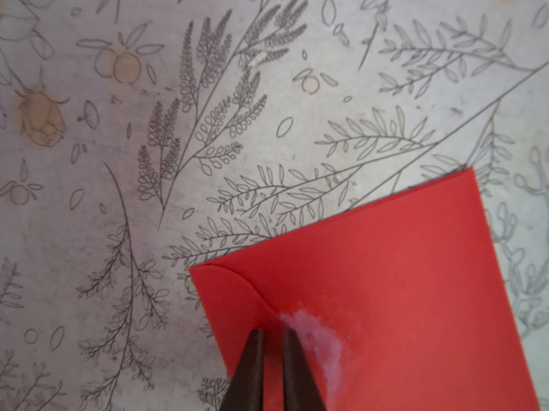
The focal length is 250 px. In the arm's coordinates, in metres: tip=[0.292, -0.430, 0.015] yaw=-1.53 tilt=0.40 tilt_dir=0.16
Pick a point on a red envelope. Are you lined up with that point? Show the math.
Red envelope: pixel (383, 281)
Going straight down, the gripper lands at: (279, 337)
Gap right in the image: about 0.038 m
Gap up in the image: about 0.021 m
Image right, in the arm's axes = (cos(yaw), sin(yaw)) = (cos(-1.53), sin(-1.53)) = (0.041, -0.999)
Image up, in the arm's axes = (-sin(yaw), cos(yaw)) = (0.999, 0.041)
Move = gap right * image right + gap up * image up = 0.038 * (0.041, -0.999) + 0.021 * (0.999, 0.041) = (0.023, -0.037) m
New position = tip + move = (0.292, -0.430) + (0.023, -0.037) = (0.315, -0.467) m
Length of the move = sqrt(0.023^2 + (-0.037)^2) = 0.044 m
Lined up (within 0.02 m)? 0.044 >= 0.02, so no
